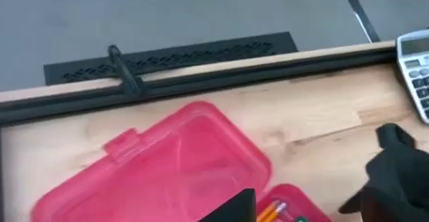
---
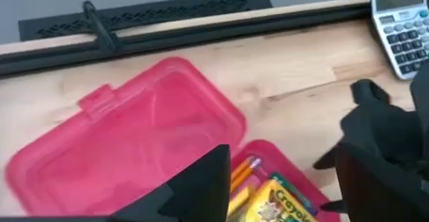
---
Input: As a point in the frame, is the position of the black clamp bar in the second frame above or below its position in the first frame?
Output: above
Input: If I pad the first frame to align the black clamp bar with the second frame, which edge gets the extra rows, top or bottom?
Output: bottom
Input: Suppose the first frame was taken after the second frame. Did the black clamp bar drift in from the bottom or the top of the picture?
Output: the top
